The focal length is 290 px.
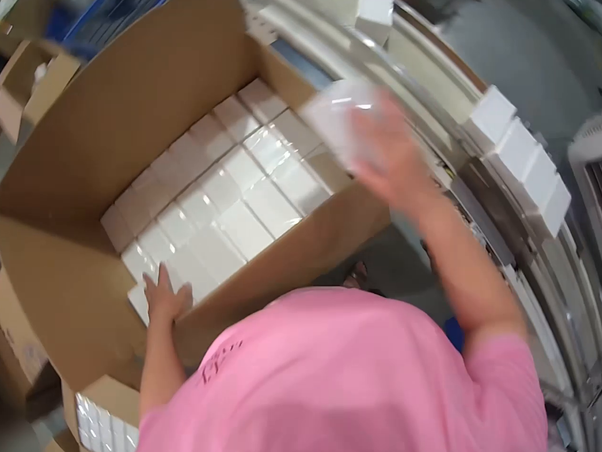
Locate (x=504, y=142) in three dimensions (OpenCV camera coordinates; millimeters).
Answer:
(359, -149, 406)

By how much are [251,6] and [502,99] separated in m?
0.588

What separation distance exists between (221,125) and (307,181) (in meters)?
0.277

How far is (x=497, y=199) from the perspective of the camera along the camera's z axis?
496 millimetres

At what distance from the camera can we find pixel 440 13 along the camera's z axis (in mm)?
1446

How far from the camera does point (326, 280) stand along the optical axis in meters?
1.247

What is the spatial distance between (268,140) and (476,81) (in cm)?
50.6

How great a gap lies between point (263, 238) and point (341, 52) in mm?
425

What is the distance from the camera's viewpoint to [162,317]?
432 mm

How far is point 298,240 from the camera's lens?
1.638 feet

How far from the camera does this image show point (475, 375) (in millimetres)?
213

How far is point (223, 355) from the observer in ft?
0.860

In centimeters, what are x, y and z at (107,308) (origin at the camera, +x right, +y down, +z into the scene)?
(-44.9, 19.0, 54.5)

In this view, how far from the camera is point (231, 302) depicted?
50.2 centimetres

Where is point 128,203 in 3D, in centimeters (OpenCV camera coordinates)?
(-45.3, -6.2, 66.8)

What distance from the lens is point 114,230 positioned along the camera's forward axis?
0.666m
